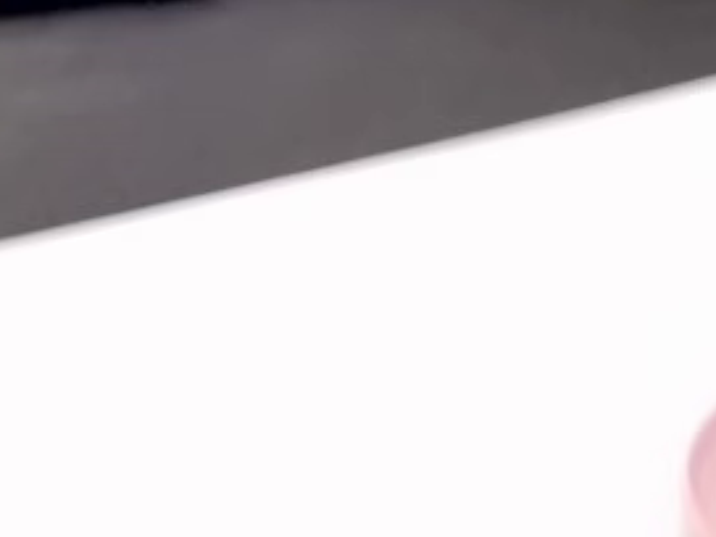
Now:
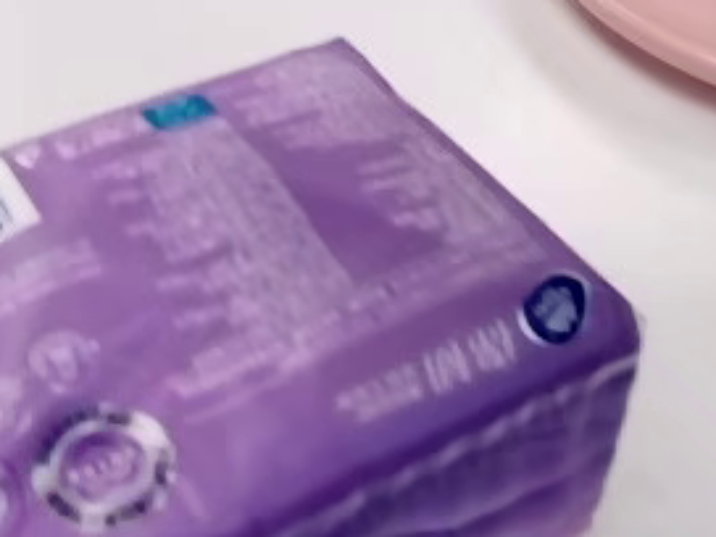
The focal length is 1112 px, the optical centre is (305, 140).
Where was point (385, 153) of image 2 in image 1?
out of view
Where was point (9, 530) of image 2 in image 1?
out of view
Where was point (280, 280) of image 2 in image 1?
out of view
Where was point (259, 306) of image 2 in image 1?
out of view
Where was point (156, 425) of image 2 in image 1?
out of view
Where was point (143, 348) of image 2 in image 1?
out of view
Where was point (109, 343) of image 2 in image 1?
out of view
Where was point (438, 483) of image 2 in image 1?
out of view
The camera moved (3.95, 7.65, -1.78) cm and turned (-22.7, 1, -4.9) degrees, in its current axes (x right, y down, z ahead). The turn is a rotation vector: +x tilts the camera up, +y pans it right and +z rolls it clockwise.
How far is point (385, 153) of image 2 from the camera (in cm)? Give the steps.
In image 1: out of view, so can't triangulate
Depth ≈ 18.4 cm
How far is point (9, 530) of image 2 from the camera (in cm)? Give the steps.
In image 1: out of view, so can't triangulate
Depth ≈ 12.9 cm
